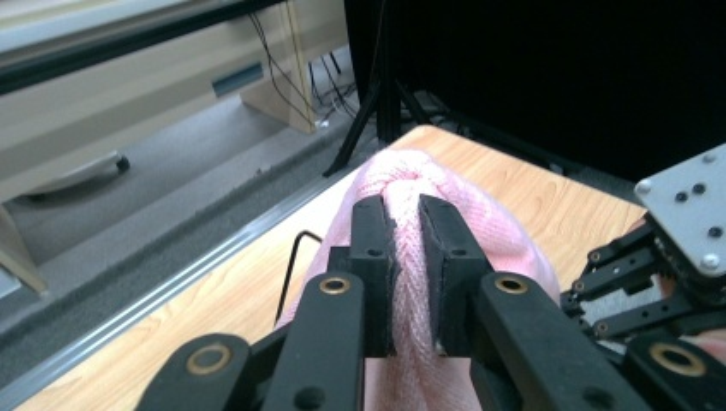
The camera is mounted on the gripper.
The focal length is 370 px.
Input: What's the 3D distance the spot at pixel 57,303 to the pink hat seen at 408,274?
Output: 146.6 cm
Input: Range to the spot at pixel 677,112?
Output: 101.4 cm
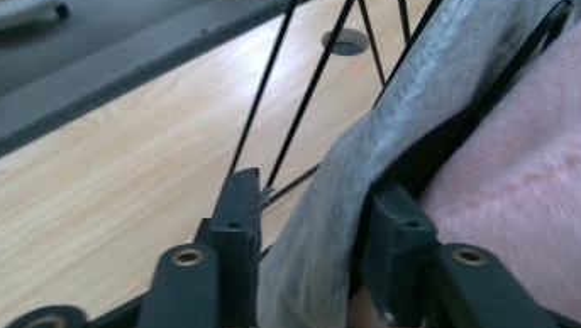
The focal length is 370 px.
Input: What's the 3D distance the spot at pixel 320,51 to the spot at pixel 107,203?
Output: 25.2 cm
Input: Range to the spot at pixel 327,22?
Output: 41.6 cm
